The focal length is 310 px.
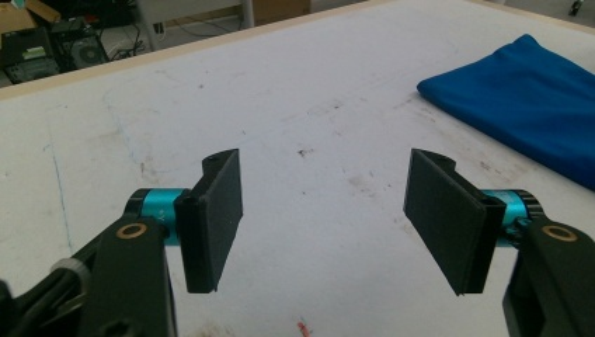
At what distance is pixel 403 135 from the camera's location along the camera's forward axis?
27.0 cm

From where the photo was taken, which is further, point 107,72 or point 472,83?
point 107,72

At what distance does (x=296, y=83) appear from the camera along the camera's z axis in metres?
0.336

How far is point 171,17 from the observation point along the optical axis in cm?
161.9

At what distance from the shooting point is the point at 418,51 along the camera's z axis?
0.398 m

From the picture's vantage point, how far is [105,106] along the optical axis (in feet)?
1.005

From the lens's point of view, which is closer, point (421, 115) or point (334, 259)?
point (334, 259)

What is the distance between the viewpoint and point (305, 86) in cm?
33.1

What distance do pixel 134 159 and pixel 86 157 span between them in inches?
1.62

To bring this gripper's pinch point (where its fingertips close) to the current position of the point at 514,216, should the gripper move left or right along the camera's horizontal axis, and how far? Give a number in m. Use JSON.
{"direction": "right", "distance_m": 0.047}

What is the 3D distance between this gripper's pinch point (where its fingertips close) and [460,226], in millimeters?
48

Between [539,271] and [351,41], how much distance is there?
1.346ft

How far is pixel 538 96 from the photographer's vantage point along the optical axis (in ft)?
1.012

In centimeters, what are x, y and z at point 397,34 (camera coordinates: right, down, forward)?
(14.5, -19.4, 43.9)

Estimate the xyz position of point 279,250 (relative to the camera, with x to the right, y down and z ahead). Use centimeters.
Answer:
(-1.1, 5.1, 18.8)

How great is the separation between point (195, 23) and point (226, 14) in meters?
0.244

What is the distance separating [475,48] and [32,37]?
1.494m

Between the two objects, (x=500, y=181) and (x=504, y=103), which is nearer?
(x=500, y=181)

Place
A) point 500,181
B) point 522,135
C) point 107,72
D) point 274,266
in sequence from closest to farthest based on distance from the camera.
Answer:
point 274,266 → point 500,181 → point 522,135 → point 107,72

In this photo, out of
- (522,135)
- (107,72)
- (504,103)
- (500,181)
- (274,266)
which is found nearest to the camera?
(274,266)

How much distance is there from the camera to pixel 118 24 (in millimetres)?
1927

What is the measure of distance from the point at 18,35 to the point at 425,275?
159.0cm

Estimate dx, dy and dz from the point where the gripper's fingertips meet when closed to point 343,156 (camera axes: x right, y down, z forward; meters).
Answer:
(0.027, -0.012, 0.138)

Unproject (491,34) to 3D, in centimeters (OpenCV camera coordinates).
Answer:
(28.3, -19.5, 44.0)

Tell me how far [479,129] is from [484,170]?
5.5 centimetres

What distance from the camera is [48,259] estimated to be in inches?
7.24

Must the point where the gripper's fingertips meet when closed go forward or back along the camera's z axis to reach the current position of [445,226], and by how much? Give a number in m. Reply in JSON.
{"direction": "back", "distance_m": 0.024}
